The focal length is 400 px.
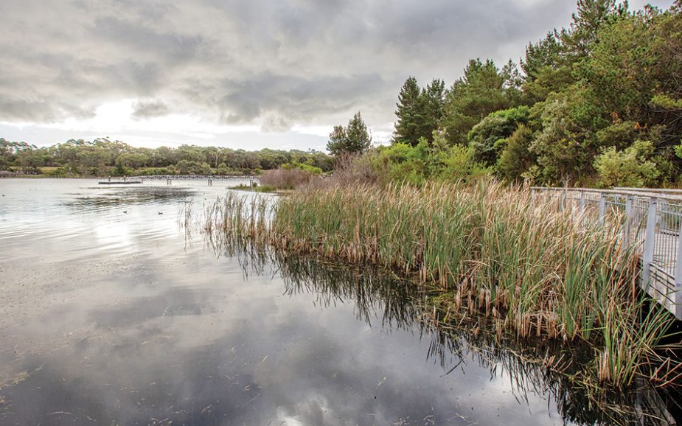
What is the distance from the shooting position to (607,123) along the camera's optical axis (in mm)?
14832

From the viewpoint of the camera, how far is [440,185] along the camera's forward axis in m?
9.74

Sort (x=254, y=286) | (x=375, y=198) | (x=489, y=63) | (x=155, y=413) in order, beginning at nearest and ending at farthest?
(x=155, y=413), (x=254, y=286), (x=375, y=198), (x=489, y=63)

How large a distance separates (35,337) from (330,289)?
453 cm

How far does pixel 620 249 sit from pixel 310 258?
6506 mm

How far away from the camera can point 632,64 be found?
1370 centimetres

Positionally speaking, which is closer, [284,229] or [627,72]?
[284,229]

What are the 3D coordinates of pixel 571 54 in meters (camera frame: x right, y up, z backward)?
(13.89, 9.63, -23.61)

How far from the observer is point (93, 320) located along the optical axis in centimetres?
589

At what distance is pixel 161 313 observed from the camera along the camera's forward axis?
248 inches

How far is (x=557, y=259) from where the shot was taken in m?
5.69

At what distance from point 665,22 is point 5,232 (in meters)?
23.6

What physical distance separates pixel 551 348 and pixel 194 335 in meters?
4.56

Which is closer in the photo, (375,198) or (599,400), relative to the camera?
(599,400)

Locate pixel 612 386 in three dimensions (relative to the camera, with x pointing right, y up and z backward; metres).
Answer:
(2.65, -1.69, -4.02)

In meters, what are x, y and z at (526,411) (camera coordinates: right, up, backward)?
(1.70, -1.81, -3.78)

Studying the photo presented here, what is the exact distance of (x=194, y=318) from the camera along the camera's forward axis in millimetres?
6118

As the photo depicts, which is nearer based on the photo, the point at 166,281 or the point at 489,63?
the point at 166,281

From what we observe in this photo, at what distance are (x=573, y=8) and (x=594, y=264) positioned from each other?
82.8 ft

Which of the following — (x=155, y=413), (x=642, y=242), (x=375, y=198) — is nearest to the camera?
(x=155, y=413)

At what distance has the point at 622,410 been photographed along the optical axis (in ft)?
12.0

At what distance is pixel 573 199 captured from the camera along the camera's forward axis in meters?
6.92

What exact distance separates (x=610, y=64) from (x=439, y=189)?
1044 centimetres
